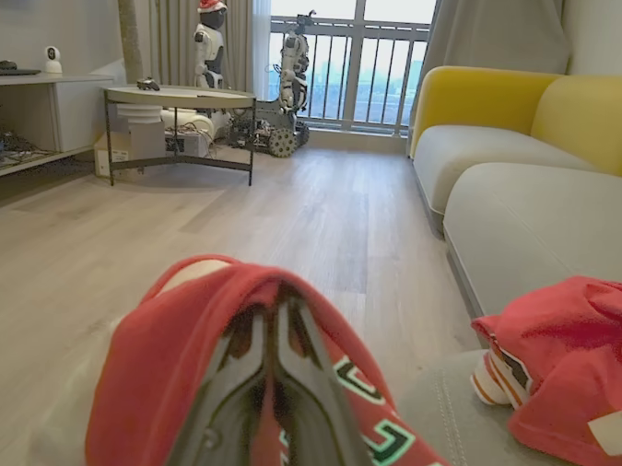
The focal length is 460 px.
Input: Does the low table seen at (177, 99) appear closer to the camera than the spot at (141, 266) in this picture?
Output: No.
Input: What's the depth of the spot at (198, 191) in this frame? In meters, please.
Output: 2.232 m.
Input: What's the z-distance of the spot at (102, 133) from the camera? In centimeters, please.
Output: 226.3 cm.
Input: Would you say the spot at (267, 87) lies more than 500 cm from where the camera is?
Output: No.
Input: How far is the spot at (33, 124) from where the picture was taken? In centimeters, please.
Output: 196.5 cm.
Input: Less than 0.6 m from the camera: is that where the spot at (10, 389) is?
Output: No.
